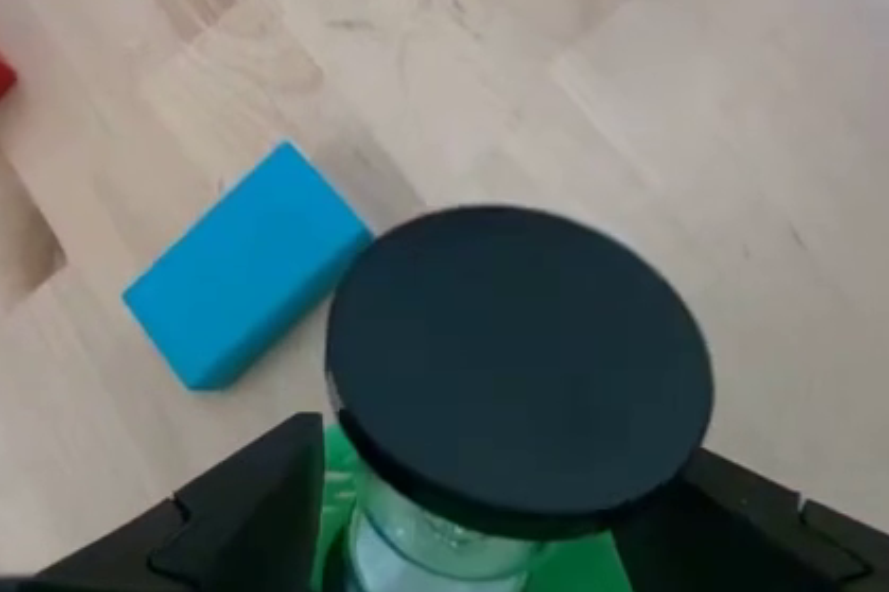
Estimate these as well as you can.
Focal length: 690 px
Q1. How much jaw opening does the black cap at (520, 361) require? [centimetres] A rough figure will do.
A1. 4 centimetres

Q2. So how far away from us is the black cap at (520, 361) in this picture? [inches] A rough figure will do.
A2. 3 inches

